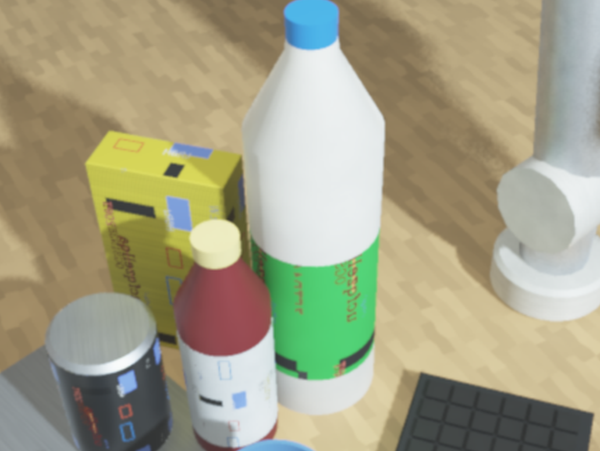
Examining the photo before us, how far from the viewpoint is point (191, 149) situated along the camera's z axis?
0.691 metres

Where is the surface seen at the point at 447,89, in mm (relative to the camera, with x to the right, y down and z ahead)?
(154, -142, 1056)

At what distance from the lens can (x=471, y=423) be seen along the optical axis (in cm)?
71.4

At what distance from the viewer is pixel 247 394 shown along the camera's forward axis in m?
0.667

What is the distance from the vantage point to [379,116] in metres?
0.615

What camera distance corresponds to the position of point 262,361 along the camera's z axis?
658 millimetres

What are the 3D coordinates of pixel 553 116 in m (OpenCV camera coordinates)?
(0.179, -0.077, 0.712)

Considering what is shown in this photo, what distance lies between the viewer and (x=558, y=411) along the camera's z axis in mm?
717

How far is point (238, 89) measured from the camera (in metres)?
1.064

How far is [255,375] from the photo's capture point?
0.660 m
